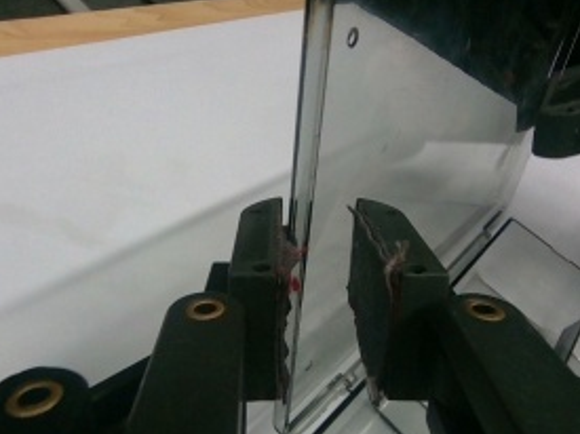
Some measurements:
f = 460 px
point (3, 336) depth:
6.7in
further back: point (522, 258) or point (13, 321):
Point (522, 258)
camera-to-point (410, 407) distance:
7.9in
point (275, 317) distance from viewpoint:
3.2in
